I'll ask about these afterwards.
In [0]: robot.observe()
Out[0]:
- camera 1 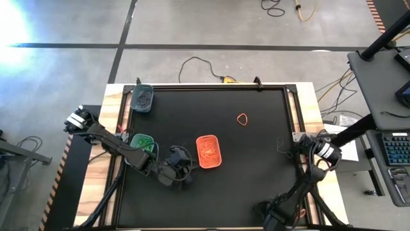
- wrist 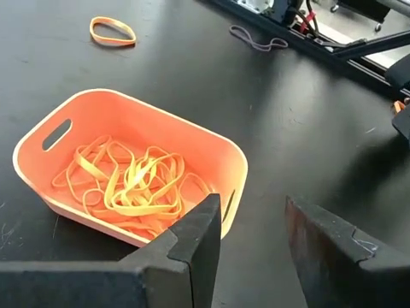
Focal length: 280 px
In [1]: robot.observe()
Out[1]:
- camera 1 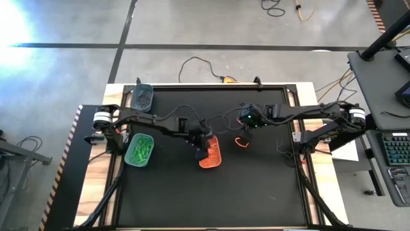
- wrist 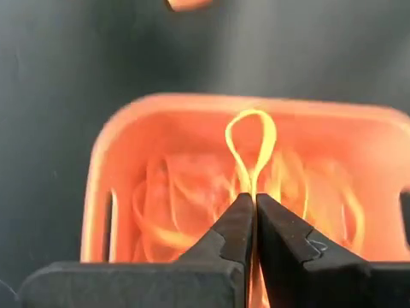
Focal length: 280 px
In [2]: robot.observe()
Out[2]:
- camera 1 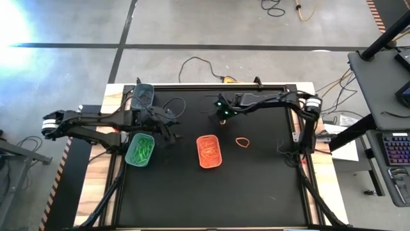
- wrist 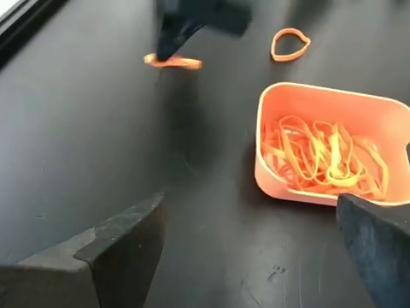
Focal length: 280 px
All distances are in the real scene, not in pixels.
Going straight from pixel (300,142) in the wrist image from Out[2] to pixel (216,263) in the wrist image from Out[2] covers 14 centimetres.
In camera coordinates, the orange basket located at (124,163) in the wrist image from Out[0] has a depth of 25 centimetres.
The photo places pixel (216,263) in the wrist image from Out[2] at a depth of 23 centimetres.
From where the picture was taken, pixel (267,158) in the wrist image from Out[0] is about 32 centimetres away.
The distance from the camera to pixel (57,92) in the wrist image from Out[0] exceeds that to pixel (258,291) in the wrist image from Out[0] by 9 centimetres.
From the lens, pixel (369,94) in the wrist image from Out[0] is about 47 centimetres away.
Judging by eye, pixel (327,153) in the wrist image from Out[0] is 35 centimetres from the camera.
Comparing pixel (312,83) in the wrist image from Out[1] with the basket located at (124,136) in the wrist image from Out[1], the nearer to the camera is the basket located at (124,136) in the wrist image from Out[1].
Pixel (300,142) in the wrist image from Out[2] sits 27 centimetres from the camera.
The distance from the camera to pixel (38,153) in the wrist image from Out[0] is 21 centimetres.
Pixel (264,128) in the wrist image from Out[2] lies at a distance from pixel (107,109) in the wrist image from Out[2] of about 17 centimetres.
